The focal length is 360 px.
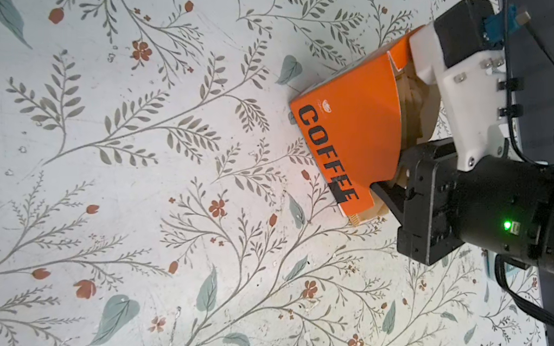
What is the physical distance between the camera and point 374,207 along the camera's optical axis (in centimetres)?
32.0

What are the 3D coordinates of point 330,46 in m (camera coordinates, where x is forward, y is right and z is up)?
(0.363, 0.055, 0.113)

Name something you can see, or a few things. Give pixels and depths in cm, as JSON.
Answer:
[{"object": "orange COFFEE box", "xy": [352, 130], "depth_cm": 28.5}]

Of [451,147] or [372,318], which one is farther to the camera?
[372,318]

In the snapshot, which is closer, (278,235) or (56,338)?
(56,338)

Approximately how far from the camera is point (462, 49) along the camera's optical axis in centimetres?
21.2

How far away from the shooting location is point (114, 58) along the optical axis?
275mm

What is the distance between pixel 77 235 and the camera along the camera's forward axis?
0.251m

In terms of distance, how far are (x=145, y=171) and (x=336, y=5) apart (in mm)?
235

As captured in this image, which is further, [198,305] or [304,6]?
[304,6]

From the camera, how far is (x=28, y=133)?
248 millimetres

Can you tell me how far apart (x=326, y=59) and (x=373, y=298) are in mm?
225

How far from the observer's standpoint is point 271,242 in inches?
12.19

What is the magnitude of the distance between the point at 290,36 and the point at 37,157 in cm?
21.0

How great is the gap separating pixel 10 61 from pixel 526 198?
307mm

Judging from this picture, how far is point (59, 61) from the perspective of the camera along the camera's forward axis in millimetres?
261

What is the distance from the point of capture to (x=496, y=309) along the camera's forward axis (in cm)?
44.8

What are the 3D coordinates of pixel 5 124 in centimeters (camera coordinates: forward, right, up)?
(24.4, -15.2, 2.4)
